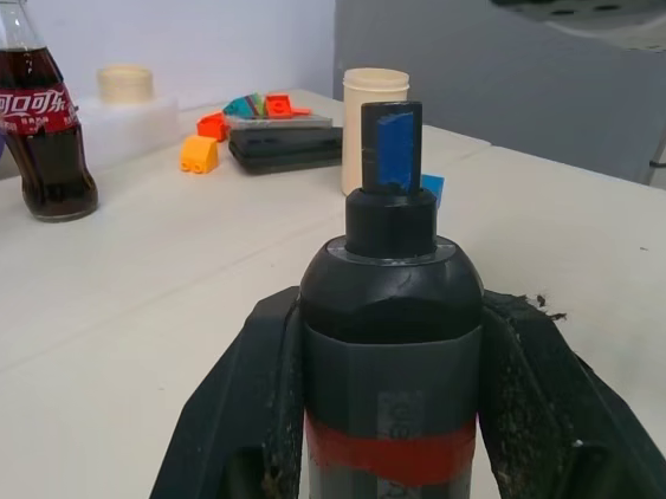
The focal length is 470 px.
Please give distance of pixel (399, 426) from pixel (196, 176). (Unit: millimeters) Reply in plain English.

Straight line: 461 millimetres.

Please give distance of pixel (567, 319) from pixel (283, 412). (Unit: millimeters) Reply in plain English.

Straight line: 289 millimetres.

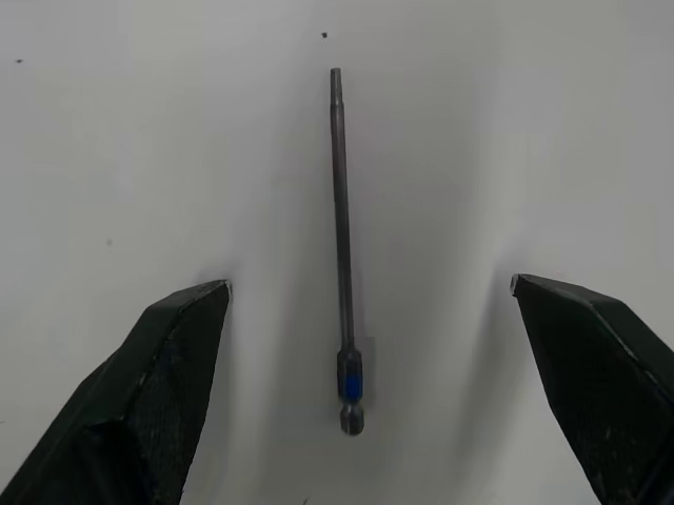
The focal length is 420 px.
Please give distance of pixel (378, 112) from pixel (362, 466). (Unit: millimeters) Reply in plain English.

Straight line: 100 millimetres.

Please give distance of pixel (258, 399) from pixel (249, 67). (Unit: millimeters) Reply in plain English.

Straight line: 85 millimetres.

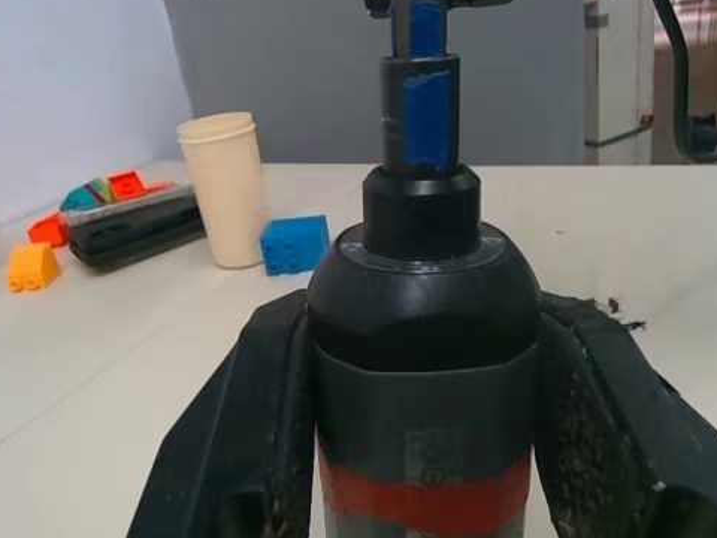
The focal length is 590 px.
Please give distance of pixel (205, 283) from pixel (418, 6). (Unit: millimeters) Reply in plain English.

Straight line: 405 millimetres.

Please give distance of pixel (348, 534) from pixel (172, 30). (Unit: millimeters) Reply in plain English.

Straight line: 911 millimetres.

